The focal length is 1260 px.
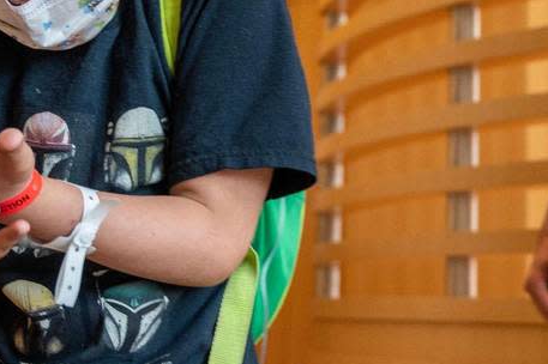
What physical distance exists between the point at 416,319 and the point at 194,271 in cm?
180

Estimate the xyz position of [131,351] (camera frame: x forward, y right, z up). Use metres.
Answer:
(0.88, -0.10, -0.12)

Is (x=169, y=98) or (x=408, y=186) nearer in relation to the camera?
(x=169, y=98)

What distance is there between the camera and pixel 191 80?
89cm

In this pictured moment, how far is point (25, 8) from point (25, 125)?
0.09 m

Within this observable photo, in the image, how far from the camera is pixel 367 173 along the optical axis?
19.5 ft

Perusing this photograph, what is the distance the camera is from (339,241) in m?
3.04

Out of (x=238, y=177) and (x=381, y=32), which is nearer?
(x=238, y=177)

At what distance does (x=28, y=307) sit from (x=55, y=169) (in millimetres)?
99

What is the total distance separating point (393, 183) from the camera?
8.84 ft

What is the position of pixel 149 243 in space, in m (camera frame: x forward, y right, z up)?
(0.83, -0.08, -0.04)

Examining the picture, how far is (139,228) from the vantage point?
32.4 inches

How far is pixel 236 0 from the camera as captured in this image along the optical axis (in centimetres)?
90

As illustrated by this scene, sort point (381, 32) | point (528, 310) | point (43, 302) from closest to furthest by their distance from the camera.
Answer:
point (43, 302)
point (528, 310)
point (381, 32)

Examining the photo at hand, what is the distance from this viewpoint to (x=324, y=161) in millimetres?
3168

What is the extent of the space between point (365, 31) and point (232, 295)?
6.71 ft

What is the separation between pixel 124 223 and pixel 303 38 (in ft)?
17.7

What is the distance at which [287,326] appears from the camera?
19.5 feet

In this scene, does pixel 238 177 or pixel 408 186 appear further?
pixel 408 186

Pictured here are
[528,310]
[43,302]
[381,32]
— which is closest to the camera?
[43,302]

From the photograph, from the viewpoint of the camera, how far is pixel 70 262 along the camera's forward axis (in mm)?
804

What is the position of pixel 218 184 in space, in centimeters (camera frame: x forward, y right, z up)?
(87, -4, 0)

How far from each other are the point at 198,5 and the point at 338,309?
2077 millimetres
